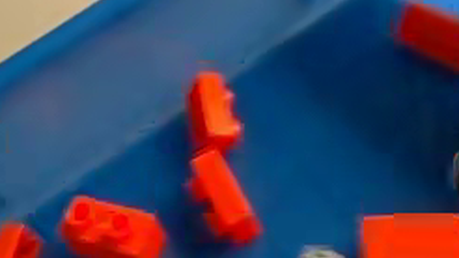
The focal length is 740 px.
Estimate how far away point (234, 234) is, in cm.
23.5
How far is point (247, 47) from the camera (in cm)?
28.3
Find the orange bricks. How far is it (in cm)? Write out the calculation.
Location: (112, 232)
Opposite edges: (63, 224), (162, 249)
Span in pixels = √((162 - 63)² + (249 - 224)²) = 102 px
Real span ≈ 3.4 cm
Depth = focal length · real span / span in pixels = 740 · 3.4 / 102 = 24.7 cm
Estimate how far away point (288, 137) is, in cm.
25.5
